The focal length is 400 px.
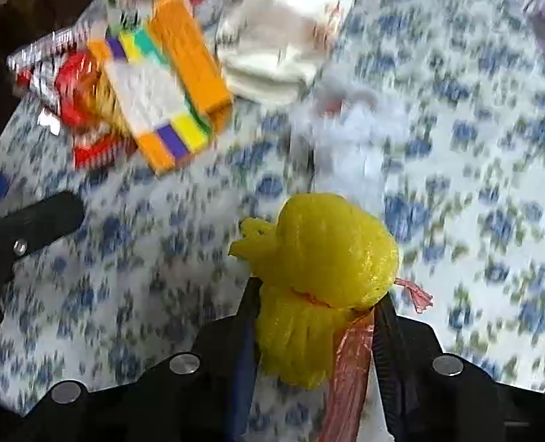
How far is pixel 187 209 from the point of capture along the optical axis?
0.723ft

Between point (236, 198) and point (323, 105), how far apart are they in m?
0.067

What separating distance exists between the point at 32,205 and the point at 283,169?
128 mm

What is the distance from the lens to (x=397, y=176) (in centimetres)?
19.0

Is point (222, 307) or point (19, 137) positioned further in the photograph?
point (19, 137)

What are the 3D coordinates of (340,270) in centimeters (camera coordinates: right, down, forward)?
(1.7, 1.3, 10.0)

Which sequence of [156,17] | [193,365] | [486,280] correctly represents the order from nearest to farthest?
1. [193,365]
2. [486,280]
3. [156,17]

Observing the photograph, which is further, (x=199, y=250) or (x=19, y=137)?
(x=19, y=137)

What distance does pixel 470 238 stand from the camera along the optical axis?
0.536ft

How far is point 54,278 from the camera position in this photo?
228 millimetres

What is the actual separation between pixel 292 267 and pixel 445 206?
103mm

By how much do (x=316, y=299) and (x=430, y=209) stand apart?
99 millimetres

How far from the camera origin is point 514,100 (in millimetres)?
189

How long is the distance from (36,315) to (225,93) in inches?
7.13

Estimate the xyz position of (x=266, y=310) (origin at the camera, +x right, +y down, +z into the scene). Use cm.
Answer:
(-0.2, 2.4, 10.6)

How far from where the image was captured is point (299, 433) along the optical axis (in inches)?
5.84

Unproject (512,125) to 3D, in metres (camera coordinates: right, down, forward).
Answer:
(0.128, -0.050, 0.183)

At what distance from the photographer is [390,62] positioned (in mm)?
230

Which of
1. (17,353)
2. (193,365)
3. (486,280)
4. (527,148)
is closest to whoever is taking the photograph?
(193,365)

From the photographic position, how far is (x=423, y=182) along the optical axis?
184 millimetres

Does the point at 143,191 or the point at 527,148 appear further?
the point at 143,191

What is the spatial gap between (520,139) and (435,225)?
0.233 ft

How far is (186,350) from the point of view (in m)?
0.181
